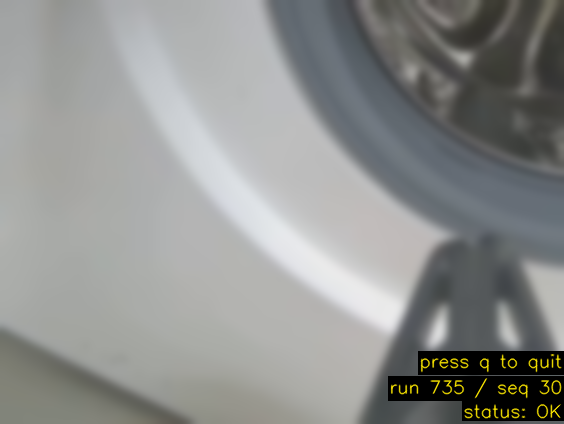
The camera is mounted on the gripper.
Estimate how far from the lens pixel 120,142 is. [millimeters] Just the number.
426
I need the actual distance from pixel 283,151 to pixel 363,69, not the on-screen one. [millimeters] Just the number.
65
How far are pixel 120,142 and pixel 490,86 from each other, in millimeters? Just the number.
444
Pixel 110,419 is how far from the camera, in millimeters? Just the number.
589
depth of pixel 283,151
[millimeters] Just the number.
413
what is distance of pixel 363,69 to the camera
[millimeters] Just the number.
397
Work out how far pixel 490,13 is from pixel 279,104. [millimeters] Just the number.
399
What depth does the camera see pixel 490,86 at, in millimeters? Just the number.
732
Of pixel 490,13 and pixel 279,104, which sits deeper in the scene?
pixel 490,13
